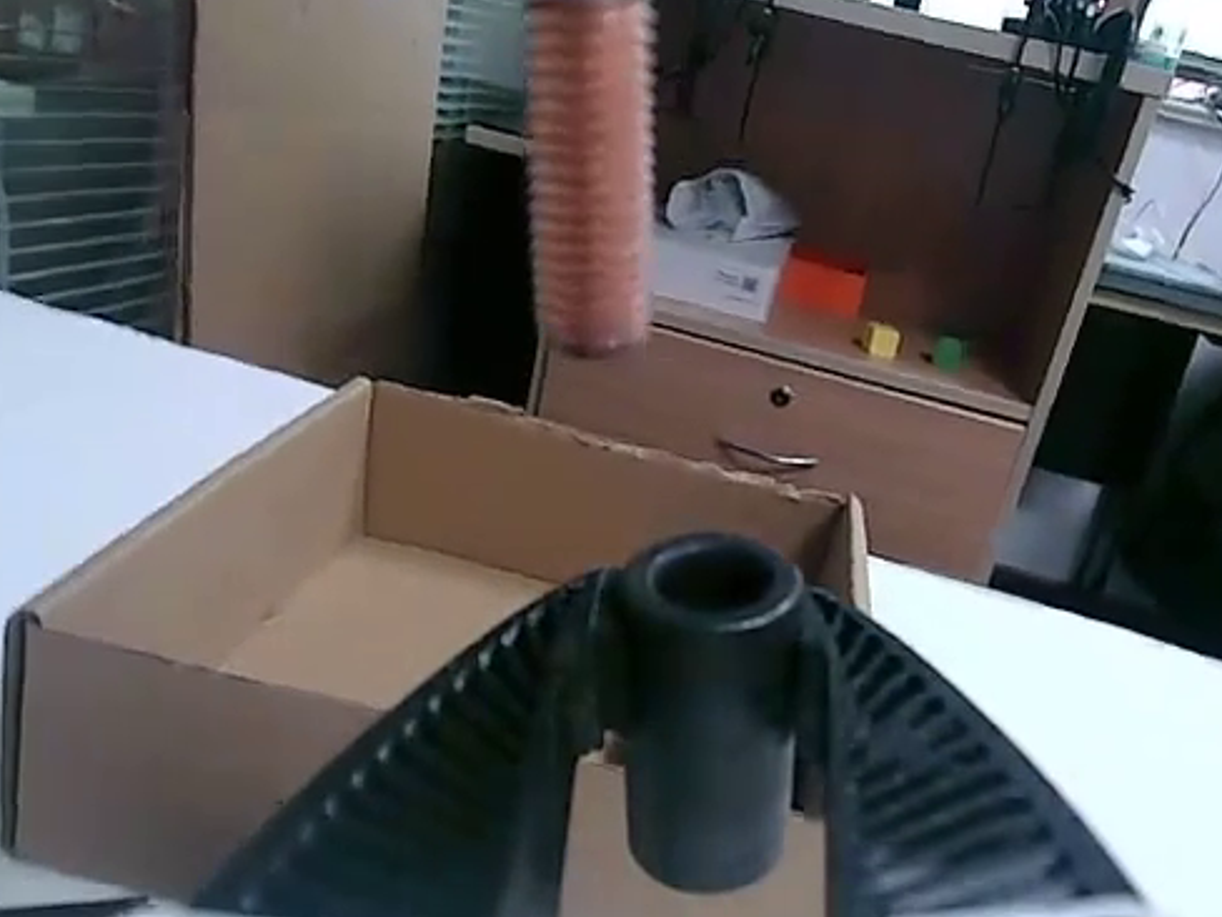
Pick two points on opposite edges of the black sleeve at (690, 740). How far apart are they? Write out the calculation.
Physical size ≈ 4.0 cm
Edges: (673, 888), (716, 535)
Apparent size = √((716 - 673)² + (888 - 535)²) = 356 px
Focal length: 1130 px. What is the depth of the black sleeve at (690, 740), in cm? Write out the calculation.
Distance from the camera = focal length · physical size / apparent size = 1130 · 4.0 / 356 = 12.7 cm
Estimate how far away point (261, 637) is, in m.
0.276
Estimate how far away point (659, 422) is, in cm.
105.9
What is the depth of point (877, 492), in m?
1.036
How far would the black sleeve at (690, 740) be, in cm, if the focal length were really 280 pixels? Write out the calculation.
Distance from the camera = focal length · physical size / apparent size = 280 · 4.0 / 356 = 3.1 cm
